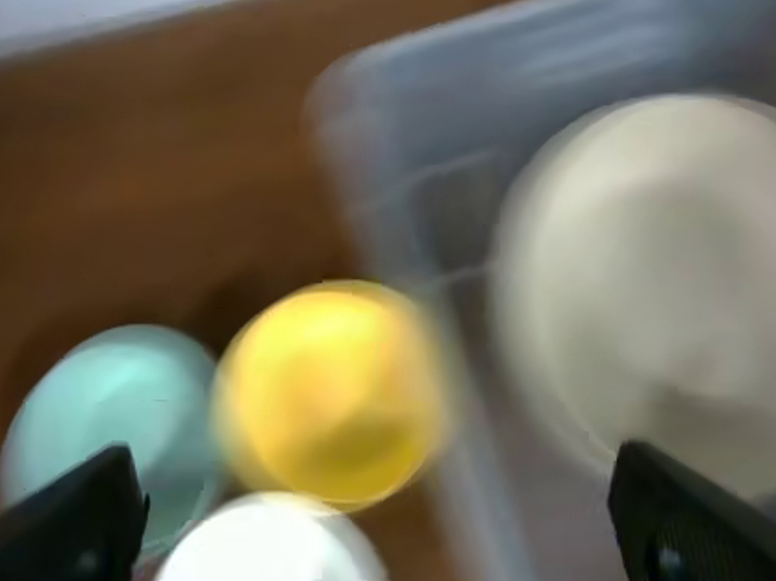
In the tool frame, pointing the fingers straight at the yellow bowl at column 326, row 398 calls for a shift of 4 centimeters left and 17 centimeters down.
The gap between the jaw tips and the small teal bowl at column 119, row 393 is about 33 centimeters.
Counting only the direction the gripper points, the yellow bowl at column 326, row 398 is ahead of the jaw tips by 23 centimeters.
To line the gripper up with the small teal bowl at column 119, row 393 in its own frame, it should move 17 centimeters left and 17 centimeters down.
